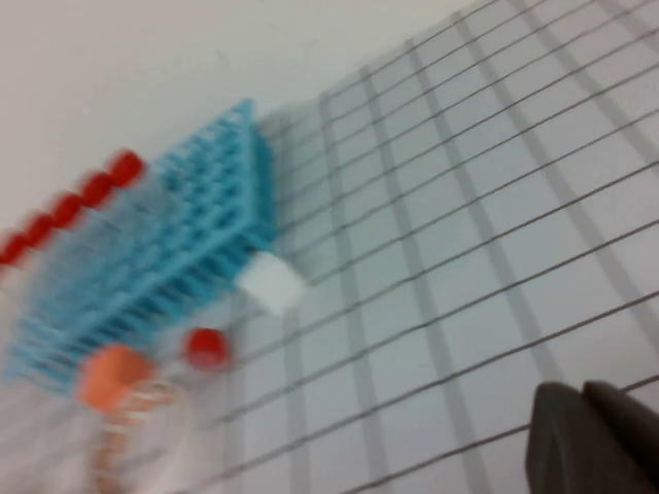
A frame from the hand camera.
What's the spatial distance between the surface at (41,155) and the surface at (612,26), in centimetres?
About 49.6 cm, straight-line.

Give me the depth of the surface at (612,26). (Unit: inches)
Close to 15.9 in.

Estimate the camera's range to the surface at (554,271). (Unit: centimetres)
It's 30.4 cm away.

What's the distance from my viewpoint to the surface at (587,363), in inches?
It's 10.4 in away.

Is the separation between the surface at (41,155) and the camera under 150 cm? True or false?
true

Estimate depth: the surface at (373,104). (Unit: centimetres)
50.2 cm, roughly.

